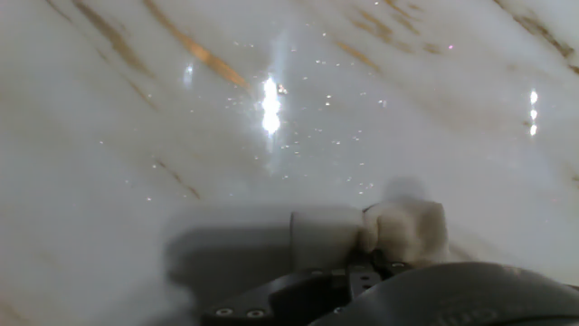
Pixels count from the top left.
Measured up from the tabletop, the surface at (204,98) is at 0.0 inches.
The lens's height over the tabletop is 8.4 inches.
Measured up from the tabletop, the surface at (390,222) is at 1.3 inches.
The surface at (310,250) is 0.9 inches above the tabletop.
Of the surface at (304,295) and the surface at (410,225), the surface at (304,295) is higher.
